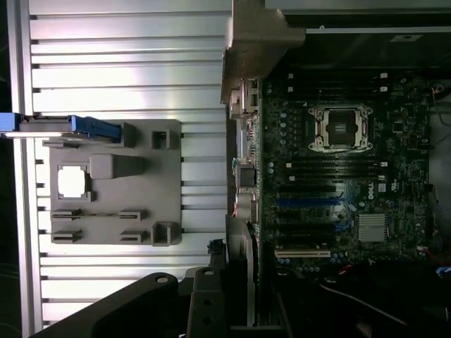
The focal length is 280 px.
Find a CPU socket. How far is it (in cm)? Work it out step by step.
Position in the image: (342, 128)
Edge pixels: (315, 129), (369, 128)
Size in pixels = sqrt((369 - 315)^2 + (129 - 128)^2) = 54 px
True size ≈ 8.5 cm
Depth = focal length * true size / size in pixels = 280 * 8.5 / 54 = 44.1 cm
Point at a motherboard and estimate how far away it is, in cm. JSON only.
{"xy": [340, 146], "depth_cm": 43.5}
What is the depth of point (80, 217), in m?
0.458
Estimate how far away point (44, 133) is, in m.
0.309
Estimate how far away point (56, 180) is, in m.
0.455
